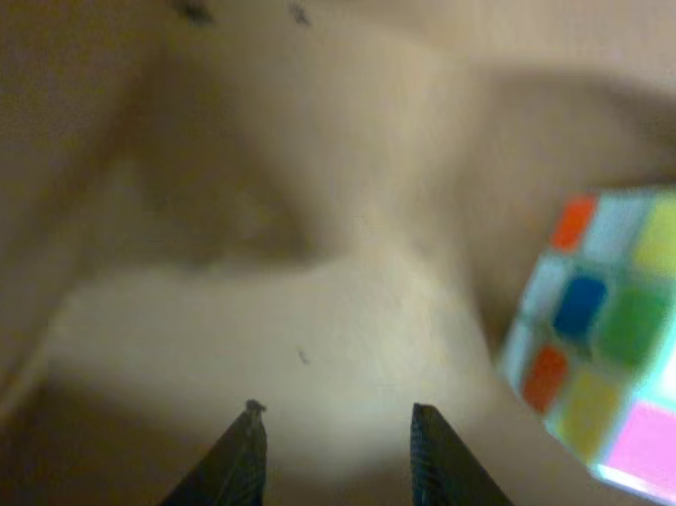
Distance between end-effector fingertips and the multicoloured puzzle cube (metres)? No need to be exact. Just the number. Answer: 0.06
